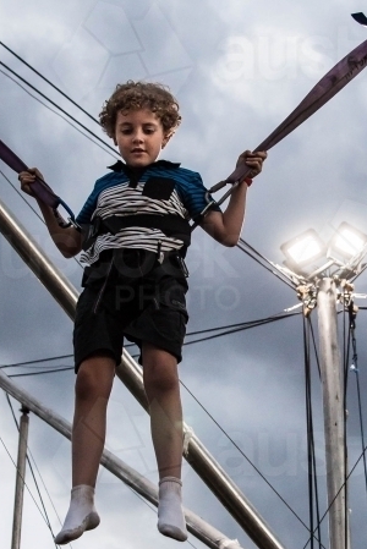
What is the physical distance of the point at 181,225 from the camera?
4.19m

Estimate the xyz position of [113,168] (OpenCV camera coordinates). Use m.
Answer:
(-0.29, -0.44, 4.49)

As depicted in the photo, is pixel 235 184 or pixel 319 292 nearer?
pixel 235 184

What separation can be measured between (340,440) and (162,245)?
4.70 m

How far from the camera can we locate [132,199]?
4204 mm

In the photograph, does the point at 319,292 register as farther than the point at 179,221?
Yes

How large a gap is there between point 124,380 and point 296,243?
421cm

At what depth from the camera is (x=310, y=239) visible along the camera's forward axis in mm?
9174

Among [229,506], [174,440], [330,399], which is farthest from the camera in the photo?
[330,399]

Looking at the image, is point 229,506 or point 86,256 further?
point 229,506

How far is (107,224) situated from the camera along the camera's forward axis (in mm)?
4215

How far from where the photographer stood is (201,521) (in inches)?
334

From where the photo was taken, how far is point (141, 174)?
434cm

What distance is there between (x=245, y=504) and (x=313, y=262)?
293 cm

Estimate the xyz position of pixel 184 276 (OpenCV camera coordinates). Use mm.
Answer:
(3, 10, 4111)

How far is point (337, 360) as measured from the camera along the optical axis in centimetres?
871

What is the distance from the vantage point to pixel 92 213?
14.6ft

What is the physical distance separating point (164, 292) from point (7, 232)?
1324 mm

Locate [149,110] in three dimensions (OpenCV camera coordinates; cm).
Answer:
(-14, -68, 449)

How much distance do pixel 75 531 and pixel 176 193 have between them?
1.40 m

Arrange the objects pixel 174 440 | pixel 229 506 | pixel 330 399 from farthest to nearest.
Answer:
pixel 330 399 → pixel 229 506 → pixel 174 440

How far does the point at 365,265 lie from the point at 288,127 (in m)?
4.35

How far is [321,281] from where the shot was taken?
359 inches
